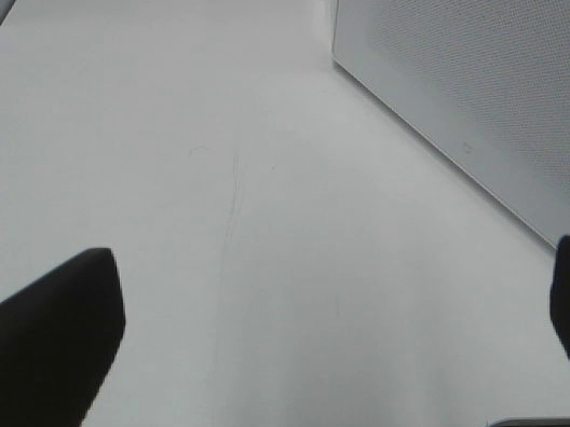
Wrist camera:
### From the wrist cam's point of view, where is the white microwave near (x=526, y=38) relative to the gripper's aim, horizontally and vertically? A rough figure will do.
126 millimeters to the right; 15 millimeters up

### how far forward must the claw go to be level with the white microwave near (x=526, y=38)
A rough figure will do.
around 258 millimeters

